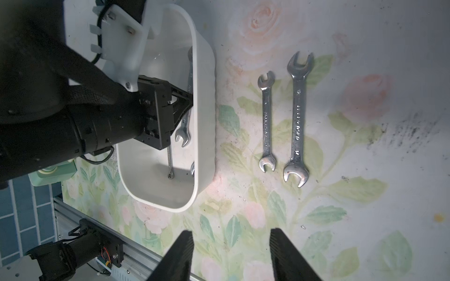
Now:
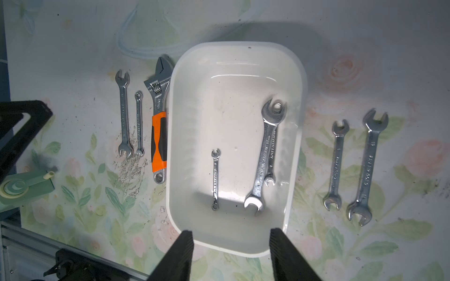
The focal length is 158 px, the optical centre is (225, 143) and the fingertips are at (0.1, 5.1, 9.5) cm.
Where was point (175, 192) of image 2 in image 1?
[130, 166]
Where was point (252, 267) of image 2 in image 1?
[206, 235]
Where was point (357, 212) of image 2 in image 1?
[291, 171]
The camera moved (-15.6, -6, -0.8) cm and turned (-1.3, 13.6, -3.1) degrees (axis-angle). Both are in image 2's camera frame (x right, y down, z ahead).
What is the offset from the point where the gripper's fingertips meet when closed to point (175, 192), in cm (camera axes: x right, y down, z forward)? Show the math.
Same point in image 1: (130, 166)
Lens distortion: small
Corrected for the turn = (130, 166) rotated by (1.3, -13.6, 3.1) degrees = (68, 159)
Disparity in x = 68 - 175 = -107 px
Pixels from centre = 68 - 225 = -157 px
Depth = (focal length * move right - pixels from centre * move ahead) / disparity = (158 * (-15.6) - (-157) * (-0.8)) / (-107) = (-2464.8 - 125.6) / (-107) = -2590.4 / (-107) = 24.2 cm
Right of the camera ≈ -7.7 cm
Down from the camera ≈ 7.0 cm
From the fingertips = (right, down, depth) - fingertips = (-7.7, 7.0, 24.2) - (0.1, 5.1, 9.5) = (-7.8, 1.9, 14.7) cm
If I closed now, would that point be between the fingertips? no
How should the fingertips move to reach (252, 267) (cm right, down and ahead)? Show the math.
Same point in image 1: (206, 235)
Lens distortion: small
Corrected for the turn = (206, 235) rotated by (1.3, -13.6, 3.1) degrees = (161, 234)
Disparity in x = 161 - 252 = -91 px
Pixels from centre = 161 - 225 = -64 px
Depth = (focal length * move right - pixels from centre * move ahead) / disparity = (158 * (-15.6) - (-64) * (-0.8)) / (-91) = (-2464.8 - 51.2) / (-91) = -2516 / (-91) = 27.6 cm
Right of the camera ≈ 4.7 cm
Down from the camera ≈ 20.1 cm
From the fingertips = (right, down, depth) - fingertips = (4.7, 20.1, 27.6) - (0.1, 5.1, 9.5) = (4.6, 15.0, 18.1) cm
If I closed now, would that point be between the fingertips? no
